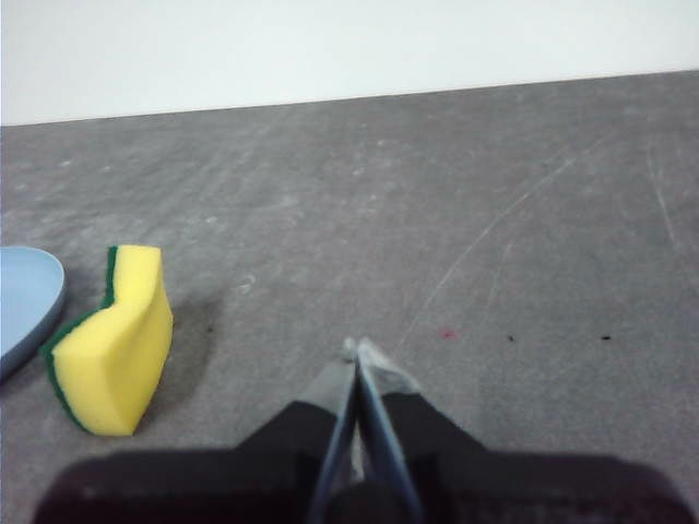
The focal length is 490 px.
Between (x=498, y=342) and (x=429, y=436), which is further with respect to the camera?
(x=498, y=342)

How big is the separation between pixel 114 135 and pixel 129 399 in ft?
1.976

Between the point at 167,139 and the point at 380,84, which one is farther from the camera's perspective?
the point at 380,84

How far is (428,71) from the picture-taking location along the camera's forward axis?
72.2 cm

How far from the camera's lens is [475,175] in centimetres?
48.2

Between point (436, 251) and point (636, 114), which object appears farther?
point (636, 114)

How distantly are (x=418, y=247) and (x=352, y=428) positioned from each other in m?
0.279

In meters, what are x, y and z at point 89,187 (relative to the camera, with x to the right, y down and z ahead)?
(-0.314, -0.086, 0.577)

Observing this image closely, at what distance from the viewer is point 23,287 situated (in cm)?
39.0

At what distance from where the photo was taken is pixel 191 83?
78.2cm

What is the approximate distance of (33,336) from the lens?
0.318 metres

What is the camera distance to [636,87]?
2.079ft

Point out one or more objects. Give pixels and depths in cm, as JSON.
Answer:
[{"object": "sponge", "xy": [115, 338], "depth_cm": 23.6}]

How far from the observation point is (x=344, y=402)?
10.0 cm

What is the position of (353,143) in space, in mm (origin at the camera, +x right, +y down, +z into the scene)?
(-6, -142, 596)

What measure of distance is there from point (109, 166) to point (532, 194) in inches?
20.05

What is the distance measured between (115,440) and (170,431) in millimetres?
30

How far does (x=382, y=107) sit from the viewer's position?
27.58 inches
